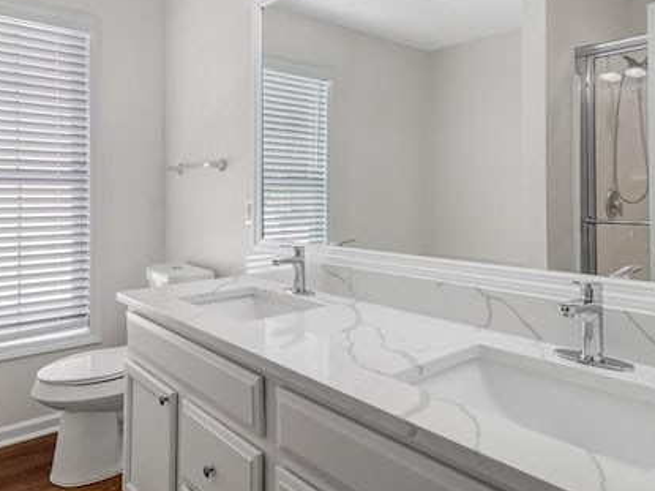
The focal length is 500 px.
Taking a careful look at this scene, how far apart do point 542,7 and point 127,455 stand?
1897 mm

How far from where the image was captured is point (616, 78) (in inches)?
42.1

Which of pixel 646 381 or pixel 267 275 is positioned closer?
pixel 646 381

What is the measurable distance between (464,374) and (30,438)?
2.30 meters

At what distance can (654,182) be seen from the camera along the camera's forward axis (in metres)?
1.05

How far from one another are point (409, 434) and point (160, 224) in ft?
7.93

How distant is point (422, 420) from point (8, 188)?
239 cm

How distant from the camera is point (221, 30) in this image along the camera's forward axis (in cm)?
230

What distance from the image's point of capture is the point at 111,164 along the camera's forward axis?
106 inches

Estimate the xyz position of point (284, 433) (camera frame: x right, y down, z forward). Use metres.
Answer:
(-0.09, 0.38, 1.05)

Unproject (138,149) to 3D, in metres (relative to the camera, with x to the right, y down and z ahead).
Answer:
(-1.07, -0.54, 2.77)

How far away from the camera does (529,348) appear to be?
3.75 ft

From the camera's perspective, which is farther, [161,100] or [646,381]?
[161,100]

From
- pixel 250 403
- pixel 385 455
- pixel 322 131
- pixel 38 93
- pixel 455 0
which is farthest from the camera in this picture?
pixel 38 93

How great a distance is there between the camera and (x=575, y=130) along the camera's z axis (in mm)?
1149

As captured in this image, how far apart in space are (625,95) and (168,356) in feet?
4.41

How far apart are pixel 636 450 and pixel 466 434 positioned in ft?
1.25

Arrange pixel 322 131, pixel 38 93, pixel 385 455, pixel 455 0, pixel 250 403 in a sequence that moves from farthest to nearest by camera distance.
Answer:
pixel 38 93 → pixel 322 131 → pixel 455 0 → pixel 250 403 → pixel 385 455

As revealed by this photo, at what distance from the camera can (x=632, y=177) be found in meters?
1.08

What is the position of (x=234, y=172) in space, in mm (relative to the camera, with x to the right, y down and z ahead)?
(-425, -334, 2259)

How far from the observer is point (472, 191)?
1.39m

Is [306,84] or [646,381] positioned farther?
[306,84]

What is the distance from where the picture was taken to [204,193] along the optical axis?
8.19 ft
